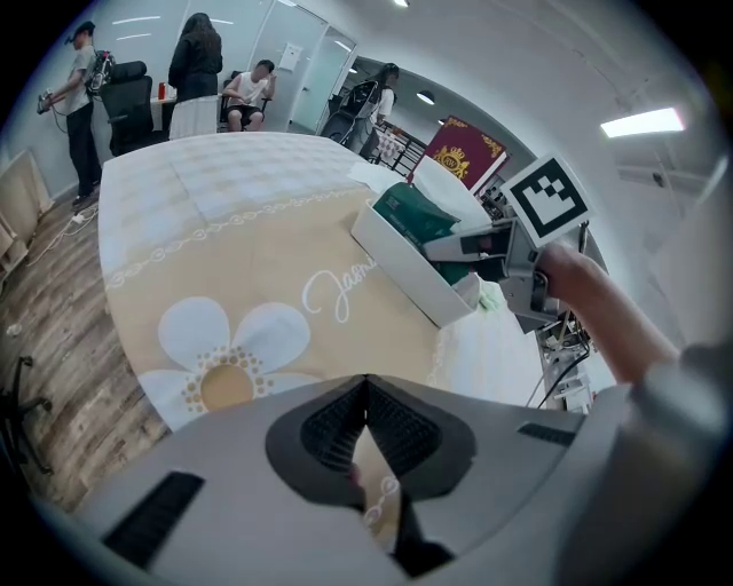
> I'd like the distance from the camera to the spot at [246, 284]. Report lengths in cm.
15.0
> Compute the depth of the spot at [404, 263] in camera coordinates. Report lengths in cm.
23.1
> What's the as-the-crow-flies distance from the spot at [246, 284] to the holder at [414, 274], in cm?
19.9
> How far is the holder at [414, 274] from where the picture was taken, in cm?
23.0
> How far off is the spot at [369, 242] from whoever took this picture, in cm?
25.1
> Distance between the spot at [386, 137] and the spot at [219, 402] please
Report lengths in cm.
327.6
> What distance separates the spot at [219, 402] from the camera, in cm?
9.2
